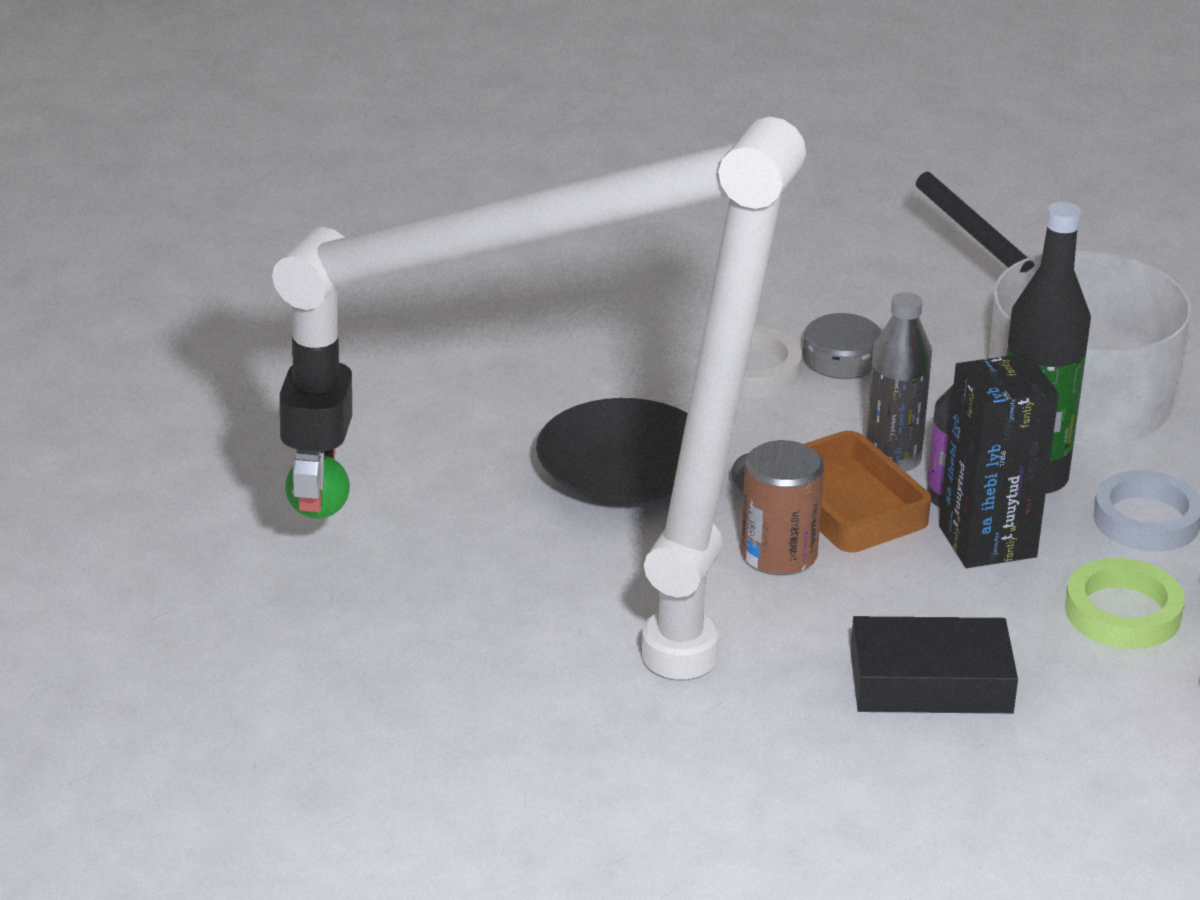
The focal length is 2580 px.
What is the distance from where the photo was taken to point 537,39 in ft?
11.177

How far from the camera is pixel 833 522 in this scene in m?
2.478

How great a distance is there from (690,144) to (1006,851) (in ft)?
4.157

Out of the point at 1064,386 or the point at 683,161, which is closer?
the point at 683,161

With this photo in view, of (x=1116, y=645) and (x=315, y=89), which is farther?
(x=315, y=89)

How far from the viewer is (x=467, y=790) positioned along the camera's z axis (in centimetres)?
219.5

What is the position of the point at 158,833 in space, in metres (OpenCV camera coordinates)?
(-0.367, 0.319, 2.147)

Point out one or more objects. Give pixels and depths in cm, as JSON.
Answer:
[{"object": "can", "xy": [781, 507], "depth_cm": 239.9}, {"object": "bowl", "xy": [614, 449], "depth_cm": 261.3}]

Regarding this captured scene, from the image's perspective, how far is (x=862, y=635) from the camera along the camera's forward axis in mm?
2309

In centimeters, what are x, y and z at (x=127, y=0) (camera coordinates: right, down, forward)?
(-63.9, -60.8, 349.4)

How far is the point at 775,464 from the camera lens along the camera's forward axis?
2407 millimetres

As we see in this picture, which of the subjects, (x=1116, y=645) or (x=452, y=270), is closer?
(x=1116, y=645)

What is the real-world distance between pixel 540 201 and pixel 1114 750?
0.691 metres

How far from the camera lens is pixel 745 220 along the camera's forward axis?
2045 millimetres

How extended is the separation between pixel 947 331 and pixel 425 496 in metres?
0.635

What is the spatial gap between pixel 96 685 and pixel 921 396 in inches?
33.31

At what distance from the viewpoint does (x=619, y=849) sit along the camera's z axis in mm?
2137

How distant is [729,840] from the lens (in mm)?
2147
